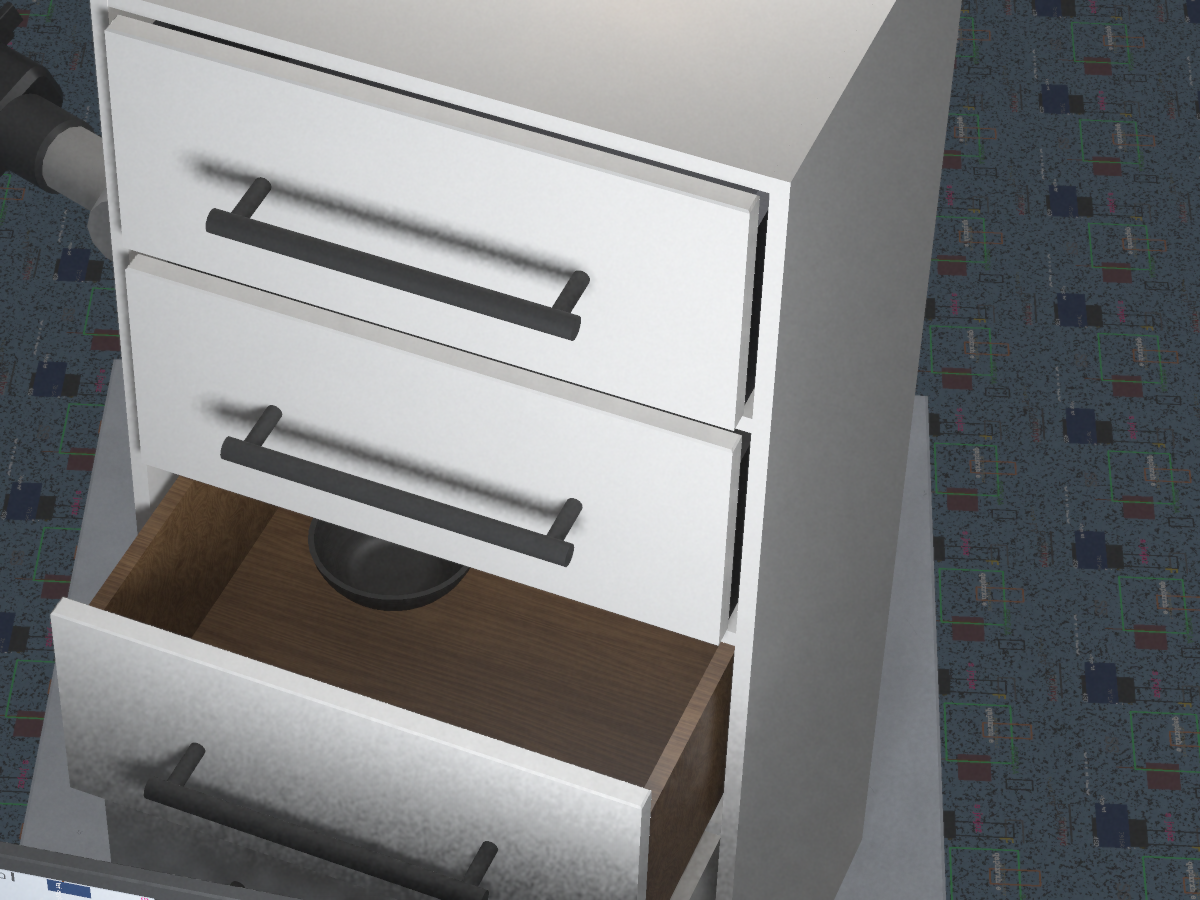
distance camera to the point at [854, 781] (metres) ... 2.05
the point at [793, 877] z distance from camera (metres) ... 1.95
the point at [115, 486] z distance from camera (metres) ... 2.32
estimated 3D distance, the point at [793, 877] to the point at [1179, 470] (metres) ... 1.72
the point at [83, 341]/the point at [341, 669] closer to camera ... point at [341, 669]
the point at [115, 486] to the point at [854, 781] straight line (metres) ... 0.55
